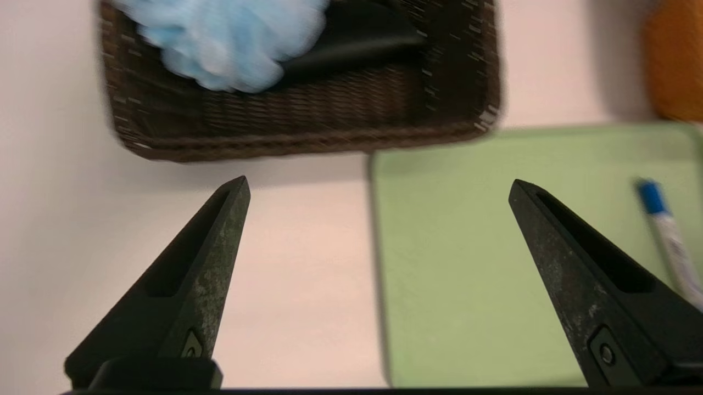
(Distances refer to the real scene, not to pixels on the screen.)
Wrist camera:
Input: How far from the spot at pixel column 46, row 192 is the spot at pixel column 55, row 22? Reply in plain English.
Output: From the spot at pixel column 55, row 22 to the spot at pixel column 46, row 192 it is 17.4 cm.
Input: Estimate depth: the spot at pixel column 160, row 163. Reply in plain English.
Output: The camera is separated from the spot at pixel column 160, row 163 by 35.0 cm.
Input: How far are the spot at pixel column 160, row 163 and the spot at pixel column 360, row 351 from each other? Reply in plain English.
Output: The distance from the spot at pixel column 160, row 163 to the spot at pixel column 360, row 351 is 27.2 cm.
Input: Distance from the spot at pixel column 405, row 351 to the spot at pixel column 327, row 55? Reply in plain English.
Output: distance from the spot at pixel column 327, row 55 to the spot at pixel column 405, row 351 is roughly 29.2 cm
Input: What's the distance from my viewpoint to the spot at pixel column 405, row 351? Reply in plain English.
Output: The camera is separated from the spot at pixel column 405, row 351 by 35.0 cm.
